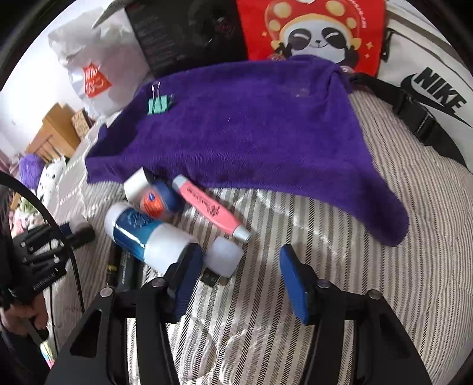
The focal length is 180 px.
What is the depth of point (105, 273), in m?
0.142
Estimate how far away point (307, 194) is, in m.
0.139
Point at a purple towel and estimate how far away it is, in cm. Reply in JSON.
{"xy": [278, 126], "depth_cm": 18.2}
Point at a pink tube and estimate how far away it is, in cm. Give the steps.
Pixel: (210, 209)
Edge pixels: (205, 217), (217, 202)
Size in pixels = √((217 − 205)² + (217 − 202)²) = 19 px
Real size ≈ 1.5 cm
Depth = focal length × real size ÷ size in pixels = 180 × 1.5 ÷ 19 = 14.2 cm
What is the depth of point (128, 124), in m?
0.239
